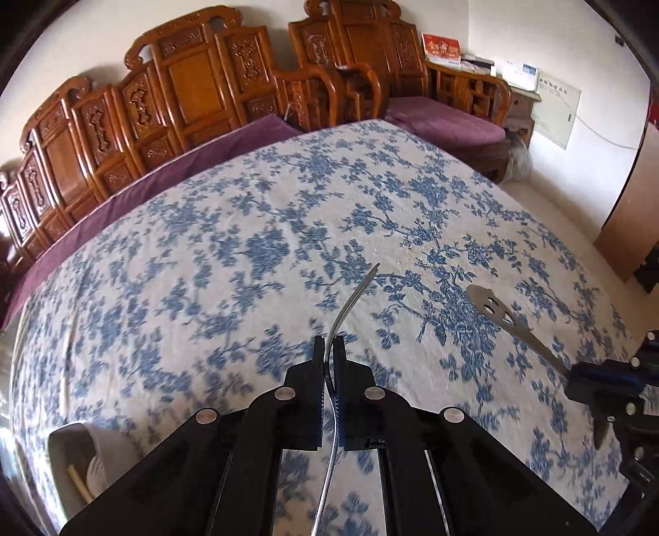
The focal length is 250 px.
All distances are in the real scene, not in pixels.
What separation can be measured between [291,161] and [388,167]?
0.160m

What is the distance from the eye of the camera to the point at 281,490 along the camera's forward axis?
0.435ft

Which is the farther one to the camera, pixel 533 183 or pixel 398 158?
pixel 533 183

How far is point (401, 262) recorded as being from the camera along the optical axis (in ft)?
0.794

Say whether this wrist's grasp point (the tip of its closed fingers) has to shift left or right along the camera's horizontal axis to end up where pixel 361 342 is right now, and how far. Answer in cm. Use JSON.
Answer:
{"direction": "right", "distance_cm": 2.6}

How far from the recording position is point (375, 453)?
0.478 ft

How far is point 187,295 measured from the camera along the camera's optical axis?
243 mm

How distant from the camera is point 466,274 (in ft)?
0.744

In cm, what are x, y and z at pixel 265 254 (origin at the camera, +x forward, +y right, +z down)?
(26.6, -6.9, -2.9)

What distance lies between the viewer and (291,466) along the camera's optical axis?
0.144 meters

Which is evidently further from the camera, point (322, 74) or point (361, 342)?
point (322, 74)

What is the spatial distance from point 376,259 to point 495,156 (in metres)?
0.973

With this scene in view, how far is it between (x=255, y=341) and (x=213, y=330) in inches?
1.79

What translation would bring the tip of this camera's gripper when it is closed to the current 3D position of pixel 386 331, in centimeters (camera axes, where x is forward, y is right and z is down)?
(7.1, 4.8, 0.7)

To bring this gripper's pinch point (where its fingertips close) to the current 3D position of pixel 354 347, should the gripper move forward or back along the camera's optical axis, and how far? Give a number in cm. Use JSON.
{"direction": "forward", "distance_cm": 6.5}

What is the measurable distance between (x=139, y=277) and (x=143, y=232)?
0.108m

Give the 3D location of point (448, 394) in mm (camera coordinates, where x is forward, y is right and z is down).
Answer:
(164, 91, 87)

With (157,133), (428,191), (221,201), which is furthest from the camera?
(157,133)

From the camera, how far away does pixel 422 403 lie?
0.163 m

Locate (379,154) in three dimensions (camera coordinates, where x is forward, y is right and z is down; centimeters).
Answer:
(38.3, 8.4, -21.2)

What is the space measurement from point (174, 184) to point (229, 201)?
506mm

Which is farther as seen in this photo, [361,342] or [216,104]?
[216,104]

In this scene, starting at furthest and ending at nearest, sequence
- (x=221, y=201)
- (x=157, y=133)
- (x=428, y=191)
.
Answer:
(x=157, y=133)
(x=221, y=201)
(x=428, y=191)

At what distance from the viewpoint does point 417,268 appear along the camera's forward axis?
23.7 cm

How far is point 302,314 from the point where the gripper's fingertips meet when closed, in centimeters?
9.1

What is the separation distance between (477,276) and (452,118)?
34.02 inches

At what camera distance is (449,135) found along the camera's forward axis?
64.9 cm
